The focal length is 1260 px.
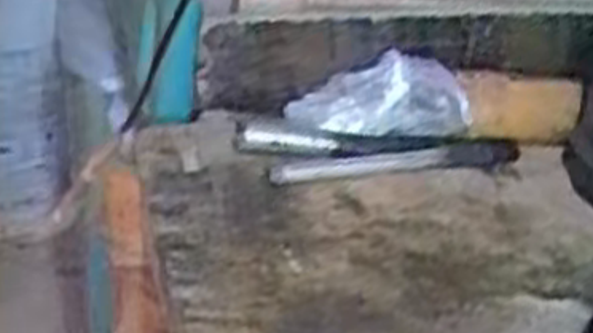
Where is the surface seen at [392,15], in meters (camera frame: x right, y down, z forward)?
(0.068, -0.106, 0.886)

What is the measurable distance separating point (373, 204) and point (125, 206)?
164mm

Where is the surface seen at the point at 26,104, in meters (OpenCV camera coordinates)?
(-0.330, -0.076, 1.540)

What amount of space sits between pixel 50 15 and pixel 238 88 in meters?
0.705

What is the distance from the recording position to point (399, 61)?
0.877 m

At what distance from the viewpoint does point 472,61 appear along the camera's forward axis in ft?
2.902

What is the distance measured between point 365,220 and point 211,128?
162 mm

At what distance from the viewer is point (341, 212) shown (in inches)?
30.46

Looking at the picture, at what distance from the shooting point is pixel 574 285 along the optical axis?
0.732 m

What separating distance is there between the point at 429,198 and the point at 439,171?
0.112 ft

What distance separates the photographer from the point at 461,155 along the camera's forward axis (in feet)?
2.751

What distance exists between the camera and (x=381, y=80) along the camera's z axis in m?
0.870

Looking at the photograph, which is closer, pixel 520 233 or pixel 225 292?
pixel 225 292

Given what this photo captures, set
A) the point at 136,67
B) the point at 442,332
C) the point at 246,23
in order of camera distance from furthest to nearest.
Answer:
the point at 136,67
the point at 246,23
the point at 442,332

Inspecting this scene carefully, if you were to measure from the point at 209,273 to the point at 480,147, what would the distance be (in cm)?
23.1

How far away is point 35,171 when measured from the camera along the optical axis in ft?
5.496

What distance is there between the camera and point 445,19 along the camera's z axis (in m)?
0.893

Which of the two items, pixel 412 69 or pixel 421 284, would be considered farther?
pixel 412 69

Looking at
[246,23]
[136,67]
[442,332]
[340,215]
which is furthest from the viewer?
[136,67]

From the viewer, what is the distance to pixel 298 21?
86.2 cm

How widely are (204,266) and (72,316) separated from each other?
769 mm

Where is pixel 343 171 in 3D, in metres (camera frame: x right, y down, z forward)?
(0.031, 0.003, 0.820)

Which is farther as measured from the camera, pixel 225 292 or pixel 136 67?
pixel 136 67
